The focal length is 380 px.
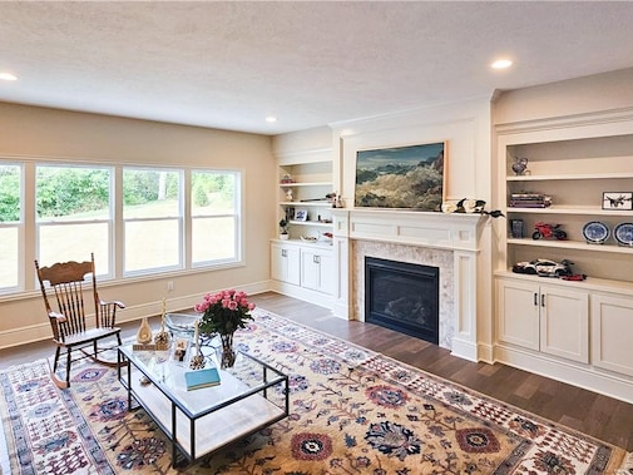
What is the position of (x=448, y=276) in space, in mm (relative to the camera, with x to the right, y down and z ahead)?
(1422, 421, 4171)

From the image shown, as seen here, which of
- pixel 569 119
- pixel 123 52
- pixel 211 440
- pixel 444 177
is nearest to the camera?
pixel 211 440

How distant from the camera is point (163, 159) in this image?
519cm

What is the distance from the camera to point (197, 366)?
2616mm

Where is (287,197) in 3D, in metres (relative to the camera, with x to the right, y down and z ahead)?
(-0.50, -0.69, 6.52)

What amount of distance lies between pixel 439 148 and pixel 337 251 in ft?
6.23

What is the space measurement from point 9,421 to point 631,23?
478 cm

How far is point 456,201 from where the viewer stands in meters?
4.06

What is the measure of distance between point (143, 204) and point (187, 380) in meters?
3.41

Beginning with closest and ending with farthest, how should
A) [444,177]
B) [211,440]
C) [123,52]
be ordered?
[211,440]
[123,52]
[444,177]

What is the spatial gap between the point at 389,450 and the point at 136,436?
65.7 inches

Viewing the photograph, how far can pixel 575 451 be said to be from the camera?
2.45 meters

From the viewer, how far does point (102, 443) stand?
8.02ft

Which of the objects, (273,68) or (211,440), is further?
(273,68)

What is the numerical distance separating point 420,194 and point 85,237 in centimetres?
409

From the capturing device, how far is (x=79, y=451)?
2357mm

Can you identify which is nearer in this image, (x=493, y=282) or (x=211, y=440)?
(x=211, y=440)

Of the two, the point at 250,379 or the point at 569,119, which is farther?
the point at 569,119

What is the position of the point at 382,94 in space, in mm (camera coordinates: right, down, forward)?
(649, -1402, 3760)

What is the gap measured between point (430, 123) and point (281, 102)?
1647mm

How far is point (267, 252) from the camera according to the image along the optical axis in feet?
21.5

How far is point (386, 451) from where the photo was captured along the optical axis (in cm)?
241

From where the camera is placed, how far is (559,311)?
11.3 feet
